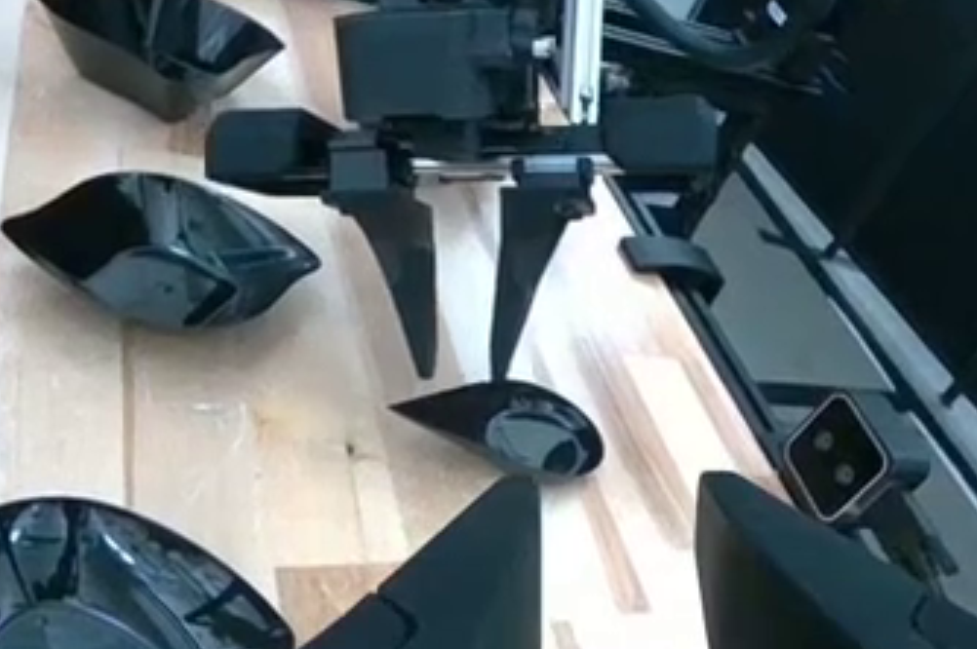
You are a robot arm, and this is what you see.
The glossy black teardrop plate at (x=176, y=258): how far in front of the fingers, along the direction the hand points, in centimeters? 24.6 cm
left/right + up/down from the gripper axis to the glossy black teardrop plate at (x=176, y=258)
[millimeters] left by 145 mm / down by 30 mm
